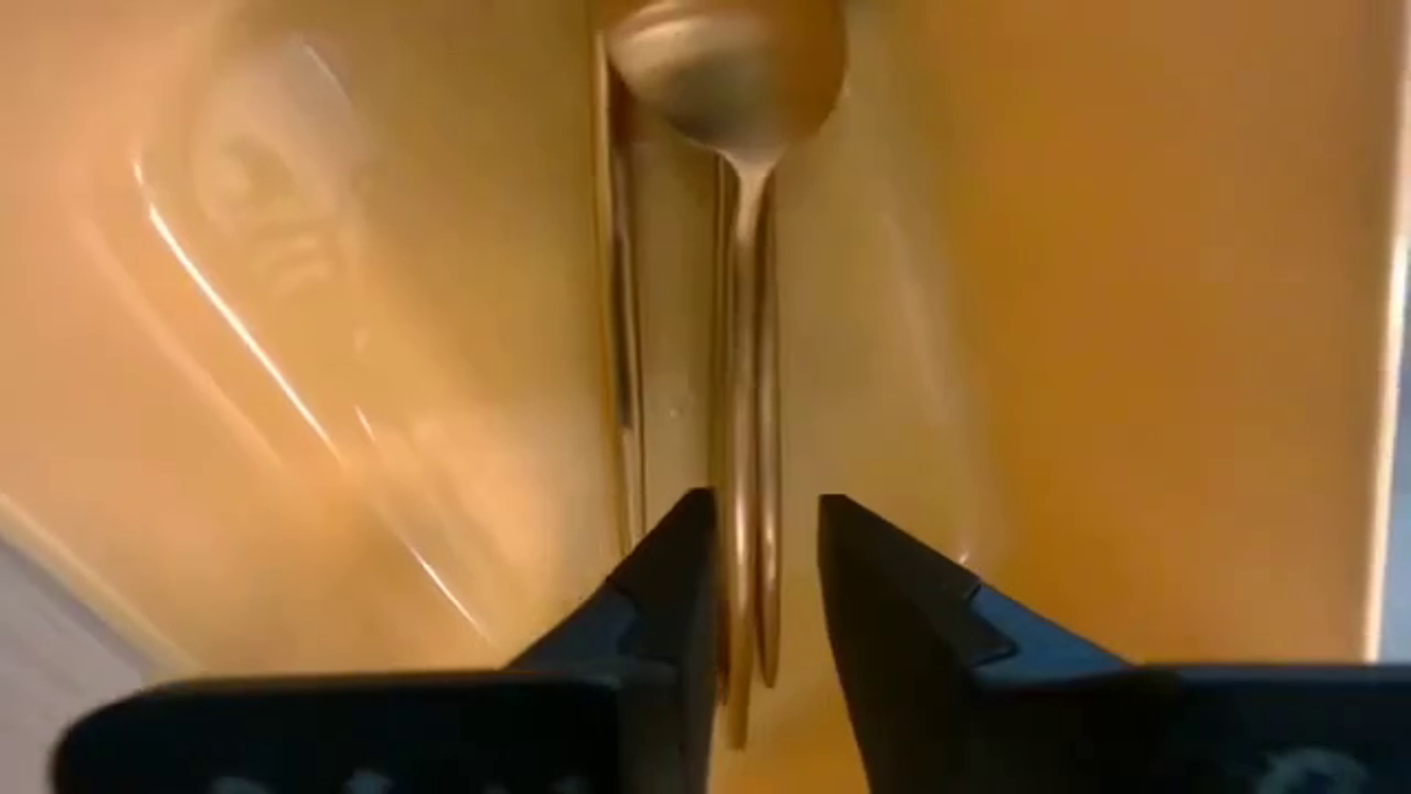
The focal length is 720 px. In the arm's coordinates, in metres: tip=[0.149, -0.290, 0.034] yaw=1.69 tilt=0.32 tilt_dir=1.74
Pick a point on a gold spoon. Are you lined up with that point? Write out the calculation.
Gold spoon: at (739, 265)
Where the gripper would land: (726, 447)
Offset right in the image ≈ 0.002 m
Offset up in the image ≈ 0.035 m
Image right, in the arm's axes = (cos(yaw), sin(yaw)) = (cos(1.69), sin(1.69)) = (-0.119, 0.993)
Image up, in the arm's axes = (-sin(yaw), cos(yaw)) = (-0.993, -0.119)
Move = offset right × image right + offset up × image up = 0.002 × (-0.119, 0.993) + 0.035 × (-0.993, -0.119) = (-0.035, -0.002) m
Target = tip + move = (0.149, -0.290) + (-0.035, -0.002) = (0.114, -0.292) m
Length of the move = √((-0.035)² + (-0.002)²) = 0.035 m
Lined up (within 0.02 m)? 0.035 ≥ 0.02, so no
